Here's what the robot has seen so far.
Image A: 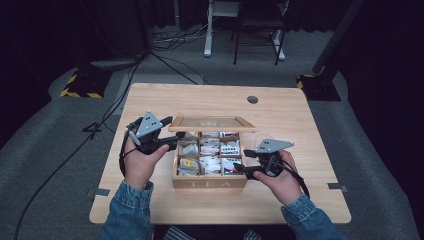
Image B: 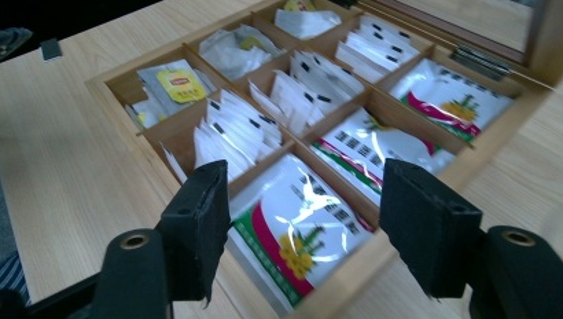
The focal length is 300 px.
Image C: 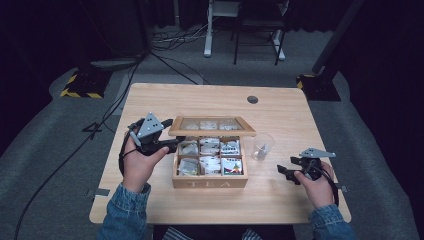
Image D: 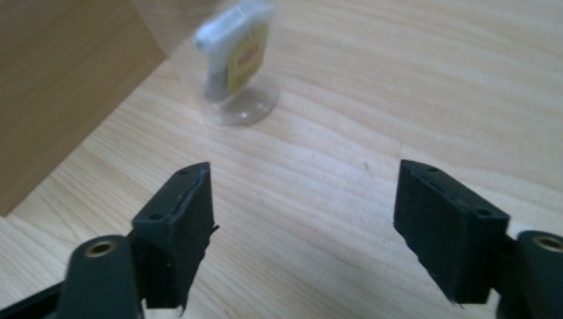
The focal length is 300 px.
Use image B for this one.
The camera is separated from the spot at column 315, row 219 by 15.4 centimetres.
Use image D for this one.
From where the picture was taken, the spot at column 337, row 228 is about 13.5 centimetres away.
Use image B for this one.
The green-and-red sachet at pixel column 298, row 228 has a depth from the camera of 15.2 centimetres.
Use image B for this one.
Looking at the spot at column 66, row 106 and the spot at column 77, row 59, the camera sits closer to the spot at column 66, row 106.
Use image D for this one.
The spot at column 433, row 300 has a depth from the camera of 11.8 centimetres.
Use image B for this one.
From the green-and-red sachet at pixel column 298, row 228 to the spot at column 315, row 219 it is 1.0 centimetres.
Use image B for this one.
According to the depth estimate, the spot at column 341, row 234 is 14.7 centimetres from the camera.
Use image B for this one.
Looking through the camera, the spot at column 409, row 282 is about 19.7 centimetres away.
